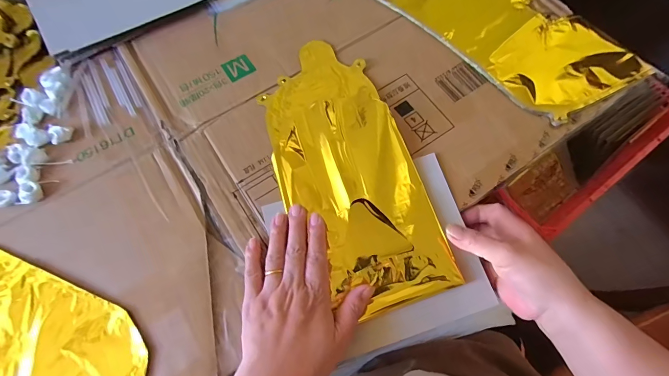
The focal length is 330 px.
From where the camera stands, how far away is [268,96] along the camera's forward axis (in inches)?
15.59

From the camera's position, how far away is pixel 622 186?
1338 millimetres

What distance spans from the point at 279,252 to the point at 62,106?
325 millimetres

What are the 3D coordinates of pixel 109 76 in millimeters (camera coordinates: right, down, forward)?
(-276, -138, 428)

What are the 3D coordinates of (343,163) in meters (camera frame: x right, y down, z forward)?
(0.011, -0.026, 0.353)

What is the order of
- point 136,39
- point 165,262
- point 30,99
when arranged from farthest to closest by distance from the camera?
point 136,39
point 30,99
point 165,262

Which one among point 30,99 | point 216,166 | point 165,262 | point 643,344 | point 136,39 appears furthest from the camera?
point 136,39

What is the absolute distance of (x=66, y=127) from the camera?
1.292ft

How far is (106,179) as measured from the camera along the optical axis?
0.375 m

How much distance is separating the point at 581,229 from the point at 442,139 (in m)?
1.173

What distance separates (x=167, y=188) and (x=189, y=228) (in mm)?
54

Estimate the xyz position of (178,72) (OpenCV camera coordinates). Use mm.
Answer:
(-191, -143, 423)

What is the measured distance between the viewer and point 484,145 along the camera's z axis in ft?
1.194

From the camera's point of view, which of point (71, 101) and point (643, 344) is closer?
point (643, 344)

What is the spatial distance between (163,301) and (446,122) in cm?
34.4

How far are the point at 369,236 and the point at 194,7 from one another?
40.1 centimetres

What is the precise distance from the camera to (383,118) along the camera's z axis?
14.30 inches

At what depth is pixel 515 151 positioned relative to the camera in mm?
358

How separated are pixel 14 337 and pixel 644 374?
52.2 cm

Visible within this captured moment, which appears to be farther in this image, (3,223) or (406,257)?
(3,223)

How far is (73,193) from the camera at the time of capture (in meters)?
0.373

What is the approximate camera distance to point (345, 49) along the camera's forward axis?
414mm
